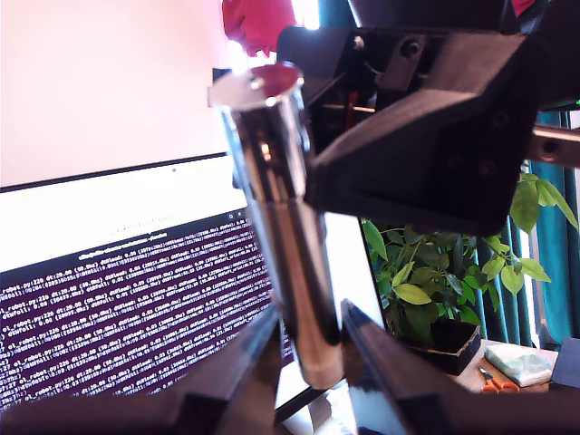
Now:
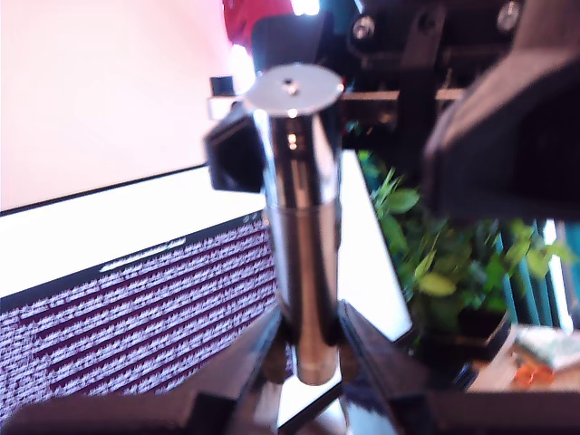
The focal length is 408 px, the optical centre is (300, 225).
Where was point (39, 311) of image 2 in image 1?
[9, 297]
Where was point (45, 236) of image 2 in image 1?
[23, 219]
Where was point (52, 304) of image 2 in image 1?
[23, 290]
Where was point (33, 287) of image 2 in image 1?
[5, 272]
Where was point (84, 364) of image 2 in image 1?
[54, 354]
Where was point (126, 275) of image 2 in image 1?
[104, 265]
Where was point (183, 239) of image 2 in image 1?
[164, 233]
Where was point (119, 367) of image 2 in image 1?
[90, 358]
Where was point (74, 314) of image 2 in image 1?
[47, 301]
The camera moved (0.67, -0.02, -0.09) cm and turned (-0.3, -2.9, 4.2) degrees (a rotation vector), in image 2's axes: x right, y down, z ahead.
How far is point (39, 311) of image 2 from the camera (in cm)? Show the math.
In image 1: (9, 297)
Lens distortion: small
With the camera's turn undone = (9, 297) rotated by (0.3, 2.9, -4.2) degrees = (45, 312)
Shift in x = 45 − 39 = 6 px, too small to triangulate
Estimated depth ≈ 35.8 cm
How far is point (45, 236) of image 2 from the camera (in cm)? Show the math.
In image 1: (23, 219)
Lens distortion: small
With the camera's turn undone = (23, 219) rotated by (0.3, 2.9, -4.2) degrees = (52, 236)
Shift in x = 52 − 45 = 7 px, too small to triangulate
Estimated depth ≈ 36.7 cm
